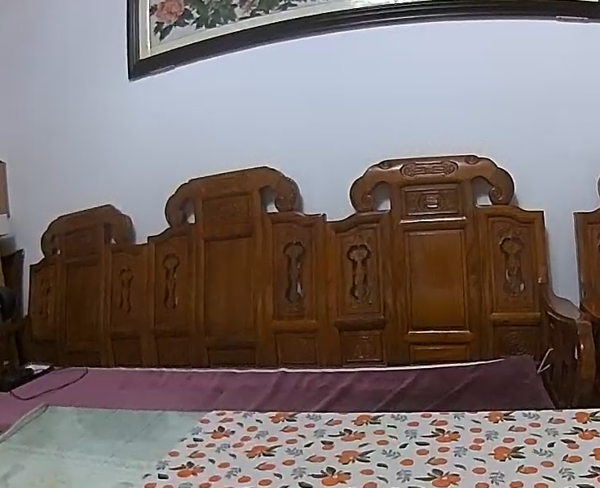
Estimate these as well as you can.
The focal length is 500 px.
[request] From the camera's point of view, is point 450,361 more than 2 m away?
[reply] No.
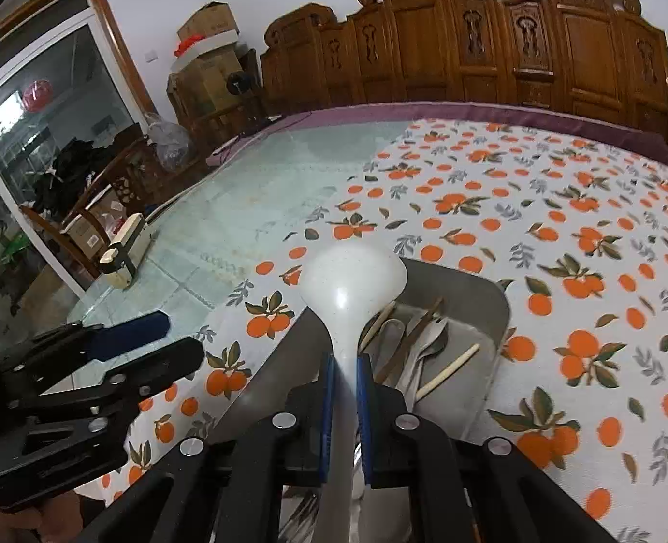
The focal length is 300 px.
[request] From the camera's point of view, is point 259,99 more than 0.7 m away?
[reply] Yes.
